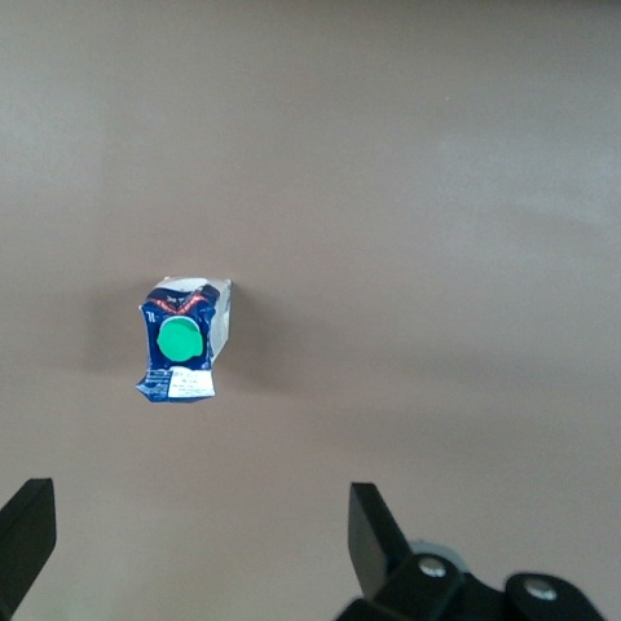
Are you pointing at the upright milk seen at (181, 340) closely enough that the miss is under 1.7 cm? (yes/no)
No.

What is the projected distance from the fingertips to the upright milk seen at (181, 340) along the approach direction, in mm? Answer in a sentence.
For the fingertips to be even with the upright milk seen at (181, 340), the arm must advance 217 mm.

